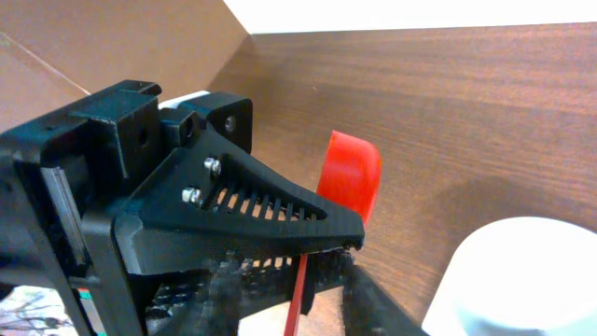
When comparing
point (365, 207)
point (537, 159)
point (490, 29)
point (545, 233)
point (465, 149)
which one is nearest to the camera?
point (365, 207)

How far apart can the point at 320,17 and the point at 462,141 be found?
0.436 metres

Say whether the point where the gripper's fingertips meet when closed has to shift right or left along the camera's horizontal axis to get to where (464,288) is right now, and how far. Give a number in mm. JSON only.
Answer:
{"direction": "right", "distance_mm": 150}

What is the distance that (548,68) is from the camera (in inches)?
15.14

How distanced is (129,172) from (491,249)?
29.7 cm

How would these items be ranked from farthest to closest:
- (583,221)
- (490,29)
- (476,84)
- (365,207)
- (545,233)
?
1. (490,29)
2. (476,84)
3. (583,221)
4. (545,233)
5. (365,207)

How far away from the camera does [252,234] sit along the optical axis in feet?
0.316

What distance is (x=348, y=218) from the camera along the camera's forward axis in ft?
0.395

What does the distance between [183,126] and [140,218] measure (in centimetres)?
4.6

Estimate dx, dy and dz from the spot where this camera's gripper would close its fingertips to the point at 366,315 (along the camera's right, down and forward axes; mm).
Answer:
(16, -2, -28)

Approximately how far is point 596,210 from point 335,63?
463 mm

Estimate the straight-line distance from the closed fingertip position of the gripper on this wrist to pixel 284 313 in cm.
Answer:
34.4

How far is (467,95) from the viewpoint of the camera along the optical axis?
0.423 meters

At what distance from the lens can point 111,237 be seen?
3.31 inches

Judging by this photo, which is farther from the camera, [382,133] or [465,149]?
[382,133]

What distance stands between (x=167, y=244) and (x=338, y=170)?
78 millimetres

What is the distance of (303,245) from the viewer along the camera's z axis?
10.5 centimetres

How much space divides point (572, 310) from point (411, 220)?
0.535 feet

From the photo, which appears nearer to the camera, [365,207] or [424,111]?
[365,207]

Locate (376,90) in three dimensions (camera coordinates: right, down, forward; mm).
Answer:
(138, -132, 518)

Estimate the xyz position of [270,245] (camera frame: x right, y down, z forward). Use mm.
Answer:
(-9, 26, 100)

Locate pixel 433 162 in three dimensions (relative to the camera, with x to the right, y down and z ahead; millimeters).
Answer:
(181, -6, 398)

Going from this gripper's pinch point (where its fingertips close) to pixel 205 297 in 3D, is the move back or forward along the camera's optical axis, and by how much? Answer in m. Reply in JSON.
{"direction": "back", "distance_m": 0.026}

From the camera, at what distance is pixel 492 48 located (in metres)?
0.443

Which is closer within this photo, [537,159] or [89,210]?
[89,210]

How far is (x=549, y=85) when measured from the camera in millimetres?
373

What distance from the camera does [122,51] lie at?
0.694 metres
